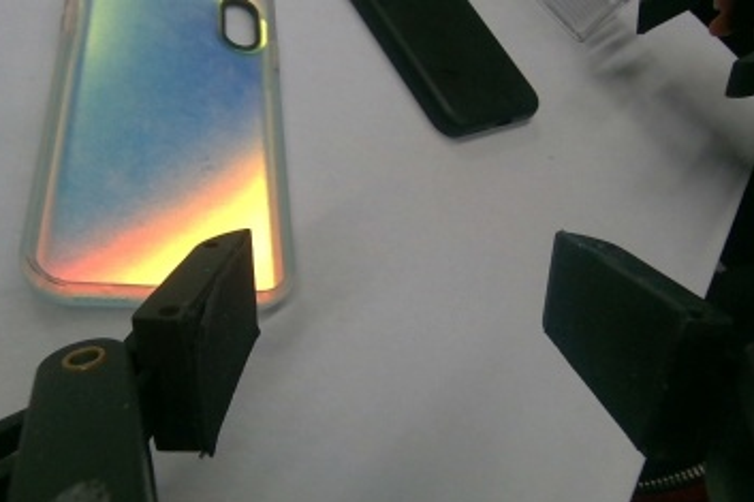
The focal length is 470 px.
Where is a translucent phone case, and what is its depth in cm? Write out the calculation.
Position in the image: (161, 174)
Endpoints: (41, 153), (280, 153)
Apparent size = 280 - 41 = 239 px
Actual size ≈ 7.7 cm
Distance = focal length * actual size / apparent size = 470 * 7.7 / 239 = 15.1 cm
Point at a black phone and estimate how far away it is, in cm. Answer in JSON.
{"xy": [473, 90], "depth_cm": 23.1}
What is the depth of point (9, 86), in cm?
14.6
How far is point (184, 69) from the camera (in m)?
0.176
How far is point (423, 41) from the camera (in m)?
0.232
